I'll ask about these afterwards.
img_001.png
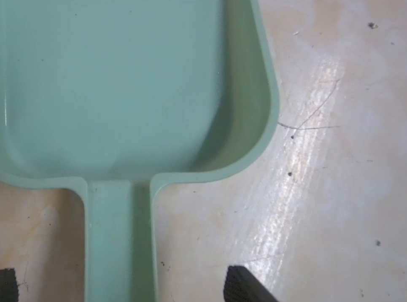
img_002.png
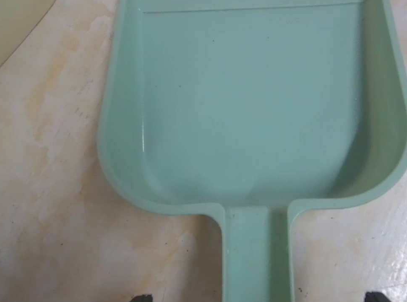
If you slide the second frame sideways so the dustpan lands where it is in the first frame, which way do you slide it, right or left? left
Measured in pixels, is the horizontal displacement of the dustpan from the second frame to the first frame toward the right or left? left
